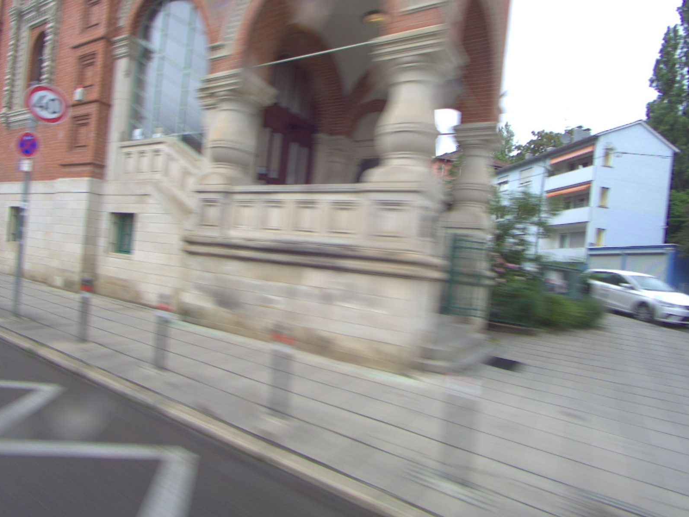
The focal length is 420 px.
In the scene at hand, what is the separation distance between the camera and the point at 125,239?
10.00 metres

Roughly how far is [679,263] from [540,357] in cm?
2209

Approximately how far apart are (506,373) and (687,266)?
24.5m

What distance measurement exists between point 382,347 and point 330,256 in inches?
59.1

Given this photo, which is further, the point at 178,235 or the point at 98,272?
the point at 98,272

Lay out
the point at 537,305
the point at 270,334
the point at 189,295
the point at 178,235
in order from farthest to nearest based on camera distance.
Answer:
the point at 537,305 → the point at 178,235 → the point at 189,295 → the point at 270,334

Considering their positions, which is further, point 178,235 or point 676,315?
point 676,315

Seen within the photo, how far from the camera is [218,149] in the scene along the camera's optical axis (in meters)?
7.78

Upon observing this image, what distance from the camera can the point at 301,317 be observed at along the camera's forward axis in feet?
21.3

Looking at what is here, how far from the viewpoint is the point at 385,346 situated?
5782mm

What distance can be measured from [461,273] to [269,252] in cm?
418

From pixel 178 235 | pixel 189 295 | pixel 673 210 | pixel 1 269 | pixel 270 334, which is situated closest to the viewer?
pixel 270 334

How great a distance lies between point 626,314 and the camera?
49.5 feet

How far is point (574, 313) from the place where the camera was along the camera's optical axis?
34.2 feet

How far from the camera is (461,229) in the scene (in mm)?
9067

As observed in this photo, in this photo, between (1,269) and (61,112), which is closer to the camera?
(61,112)

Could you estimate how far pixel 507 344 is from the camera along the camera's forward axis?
882 cm

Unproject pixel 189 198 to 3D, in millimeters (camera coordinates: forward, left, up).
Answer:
(8722, 3216, 1191)

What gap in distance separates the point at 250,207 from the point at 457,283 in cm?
451

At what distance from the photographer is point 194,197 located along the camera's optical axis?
26.1ft

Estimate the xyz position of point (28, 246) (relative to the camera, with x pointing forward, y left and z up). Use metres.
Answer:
(11.43, 8.71, 0.33)

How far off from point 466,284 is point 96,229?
8.69m

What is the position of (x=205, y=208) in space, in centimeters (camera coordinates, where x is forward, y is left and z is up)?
(792, 261, 90)
